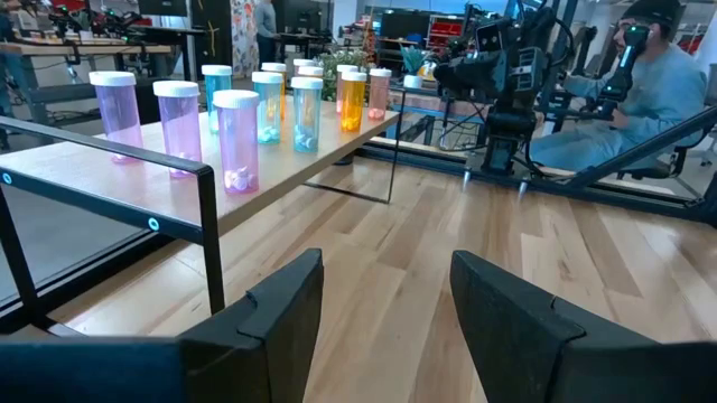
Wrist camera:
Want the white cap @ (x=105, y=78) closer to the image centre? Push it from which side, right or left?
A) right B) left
B) left
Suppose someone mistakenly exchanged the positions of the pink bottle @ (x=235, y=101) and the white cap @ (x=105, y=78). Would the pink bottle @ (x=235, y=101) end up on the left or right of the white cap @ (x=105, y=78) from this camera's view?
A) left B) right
A) left
